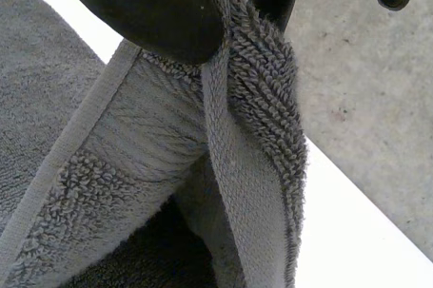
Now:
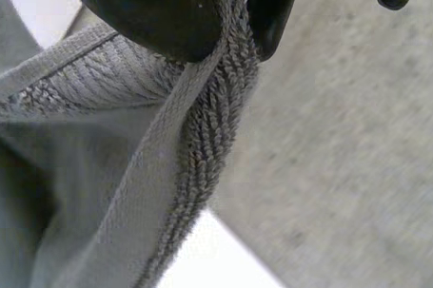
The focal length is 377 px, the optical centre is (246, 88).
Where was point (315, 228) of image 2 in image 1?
[363, 105]
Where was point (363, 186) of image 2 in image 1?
[418, 68]
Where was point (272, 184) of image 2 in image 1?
[323, 62]
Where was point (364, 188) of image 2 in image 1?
[418, 70]
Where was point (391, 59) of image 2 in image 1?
out of view
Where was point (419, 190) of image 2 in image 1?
out of view
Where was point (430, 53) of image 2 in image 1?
out of view
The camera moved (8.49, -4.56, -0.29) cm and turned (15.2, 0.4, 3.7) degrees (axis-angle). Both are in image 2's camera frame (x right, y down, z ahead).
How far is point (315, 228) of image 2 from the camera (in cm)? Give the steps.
Same point in image 1: (363, 105)
Lens distortion: small
With the camera's turn undone = (363, 105) rotated by (-15.2, -0.4, -3.7) degrees = (370, 201)
Disparity in x = 370 - 315 = 55 px
Pixels from centre = 370 - 246 = 124 px
Depth = (focal length · move right - pixels from centre · move ahead) / disparity = (377 · 8.49 - 124 · (-0.29)) / 55 = (3200.73 - (-35.96)) / 55 = 3236.69 / 55 = 58.8 cm
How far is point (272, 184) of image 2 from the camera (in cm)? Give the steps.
Same point in image 1: (323, 62)
Lens distortion: small
With the camera's turn undone = (323, 62) rotated by (-15.2, -0.4, -3.7) degrees = (323, 158)
Disparity in x = 323 - 272 = 51 px
Pixels from centre = 323 - 246 = 77 px
Depth = (focal length · move right - pixels from centre · move ahead) / disparity = (377 · 8.49 - 77 · (-0.29)) / 51 = (3200.73 - (-22.33)) / 51 = 3223.06 / 51 = 63.2 cm
